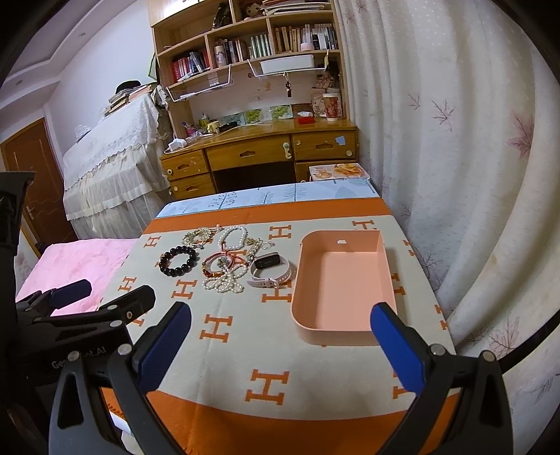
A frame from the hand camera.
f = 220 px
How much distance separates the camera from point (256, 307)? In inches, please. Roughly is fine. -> 12 in.
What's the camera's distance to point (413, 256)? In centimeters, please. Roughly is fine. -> 33 cm.
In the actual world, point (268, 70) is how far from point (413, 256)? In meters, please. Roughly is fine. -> 1.24 m.
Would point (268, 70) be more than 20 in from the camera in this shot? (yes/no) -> Yes.
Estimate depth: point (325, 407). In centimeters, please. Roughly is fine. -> 18 cm.
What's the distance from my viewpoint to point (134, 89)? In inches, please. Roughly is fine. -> 40 in.
